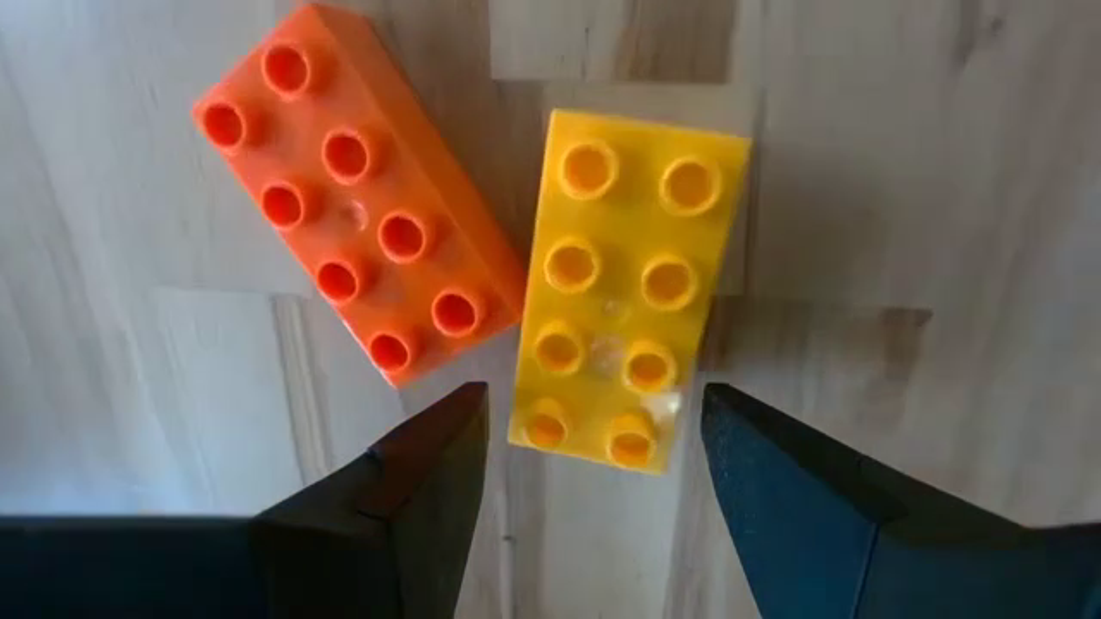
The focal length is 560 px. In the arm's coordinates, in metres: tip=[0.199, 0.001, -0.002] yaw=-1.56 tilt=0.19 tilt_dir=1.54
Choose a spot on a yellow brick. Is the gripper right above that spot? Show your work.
Yellow brick: at (632, 288)
Going straight down, the gripper lands at: (605, 411)
Error right in the picture ~ 0.004 m
Error up in the picture ~ 0.028 m
Picture right, in the arm's axes = (cos(yaw), sin(yaw)) = (cos(-1.56), sin(-1.56)) = (0.011, -1.000)
Picture up, in the arm's axes = (-sin(yaw), cos(yaw)) = (1.000, 0.011)
Move = error right * picture right + error up * picture up = 0.004 * (0.011, -1.000) + 0.028 * (1.000, 0.011) = (0.028, -0.004) m
Goal = tip + move = (0.199, 0.001) + (0.028, -0.004) = (0.227, -0.003) m
Distance to move = sqrt(0.028**2 + (-0.004)**2) = 0.028 m
Lined up (within 0.02 m)? 0.028 >= 0.02, so no
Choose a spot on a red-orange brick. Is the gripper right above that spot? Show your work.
Red-orange brick: at (358, 214)
Going straight down, the gripper lands at: (605, 411)
Error right in the picture ~ -0.046 m
Error up in the picture ~ 0.038 m
Picture right, in the arm's axes = (cos(yaw), sin(yaw)) = (cos(-1.56), sin(-1.56)) = (0.011, -1.000)
Picture up, in the arm's axes = (-sin(yaw), cos(yaw)) = (1.000, 0.011)
Move = error right * picture right + error up * picture up = -0.046 * (0.011, -1.000) + 0.038 * (1.000, 0.011) = (0.037, 0.046) m
Goal = tip + move = (0.199, 0.001) + (0.037, 0.046) = (0.236, 0.047) m
Distance to move = sqrt(0.037**2 + 0.046**2) = 0.059 m
Lined up (within 0.02 m)? 0.059 >= 0.02, so no
